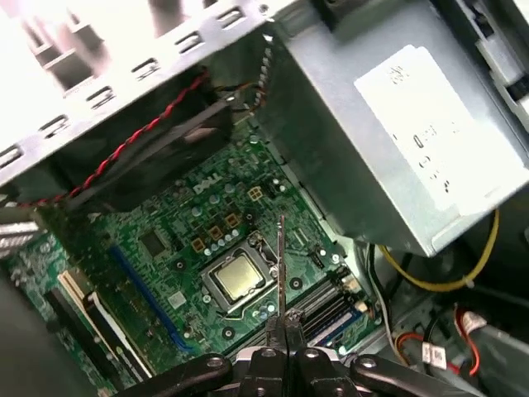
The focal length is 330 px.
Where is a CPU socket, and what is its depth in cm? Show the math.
Position in the image: (237, 276)
Opposite edges: (227, 252), (258, 295)
Span in the image = sqrt((258 - 227)^2 + (295 - 252)^2) = 53 px
Physical span: about 4.8 cm
Distance from the camera = focal length * physical span / span in the image = 330 * 4.8 / 53 = 29.9 cm
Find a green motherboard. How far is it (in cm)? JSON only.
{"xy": [180, 268], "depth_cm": 29.1}
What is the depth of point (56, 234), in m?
0.216
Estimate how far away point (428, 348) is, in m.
0.245
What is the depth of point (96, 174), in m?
0.145
